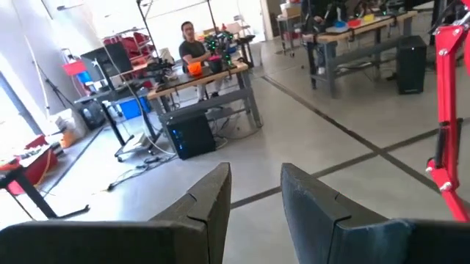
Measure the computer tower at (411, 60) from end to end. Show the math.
Actual span ≈ 75.5 cm
Edges: (411, 36), (411, 93)
Span in the image = 93 − 36 = 57 px
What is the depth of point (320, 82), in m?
4.168
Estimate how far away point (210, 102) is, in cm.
299.1
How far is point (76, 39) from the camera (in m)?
4.688
